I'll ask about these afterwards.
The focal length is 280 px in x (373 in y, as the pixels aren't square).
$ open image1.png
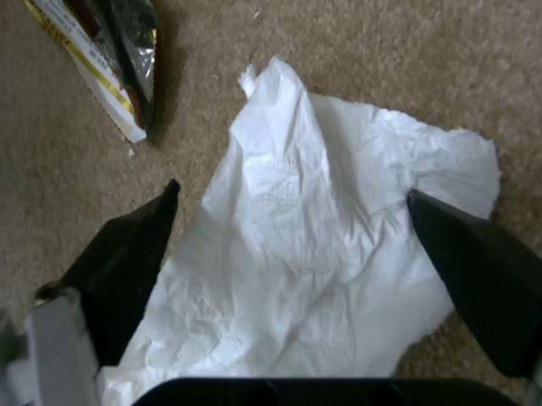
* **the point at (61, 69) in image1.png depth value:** 17.5 centimeters
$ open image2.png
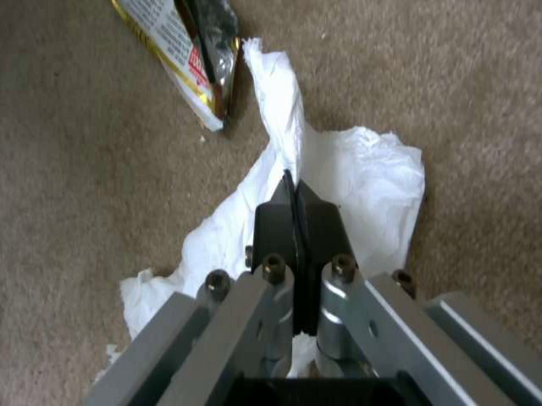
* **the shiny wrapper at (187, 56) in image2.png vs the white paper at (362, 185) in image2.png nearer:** the white paper
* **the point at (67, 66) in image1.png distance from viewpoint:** 17.3 centimeters
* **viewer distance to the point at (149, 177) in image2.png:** 19.5 centimeters
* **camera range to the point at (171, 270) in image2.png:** 18.3 centimeters
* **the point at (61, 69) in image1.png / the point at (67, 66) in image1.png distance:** 0.6 centimeters
